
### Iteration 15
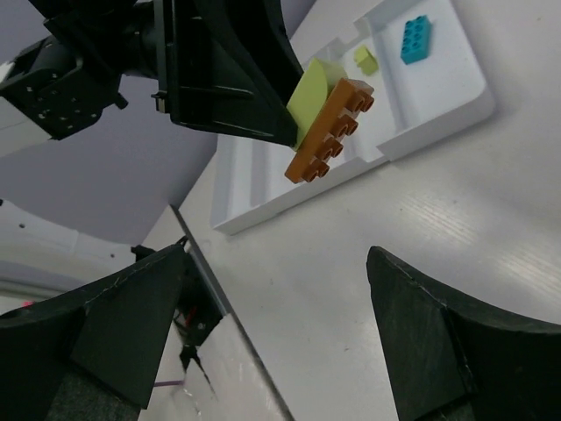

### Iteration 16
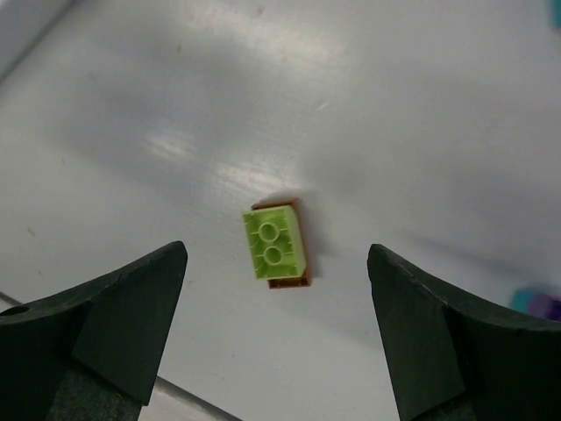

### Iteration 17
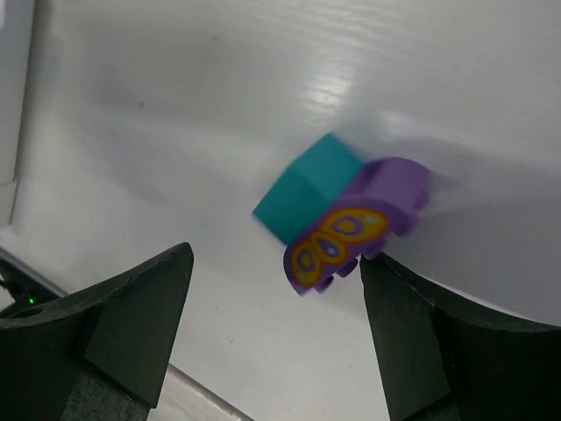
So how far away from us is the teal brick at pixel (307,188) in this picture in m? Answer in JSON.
{"estimate_m": 0.117}

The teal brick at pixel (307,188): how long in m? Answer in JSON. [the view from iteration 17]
{"estimate_m": 0.043}

